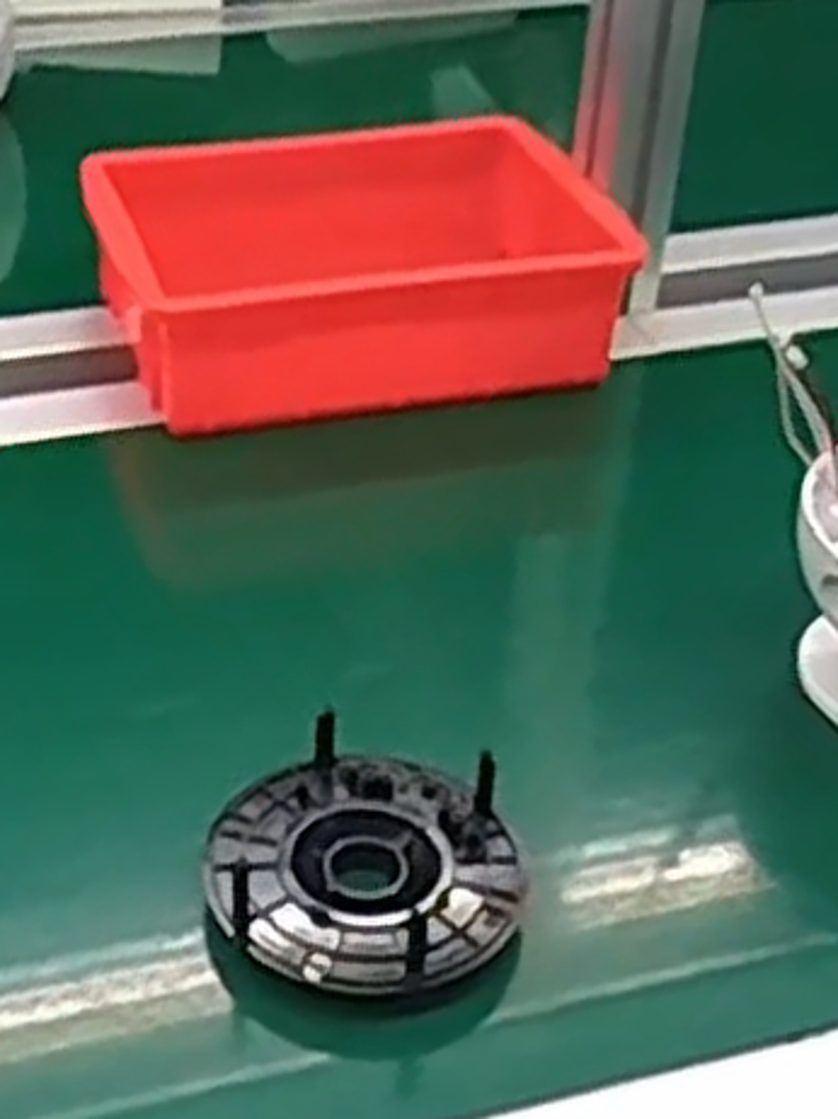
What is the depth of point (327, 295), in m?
0.818
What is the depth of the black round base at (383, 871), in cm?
57.8
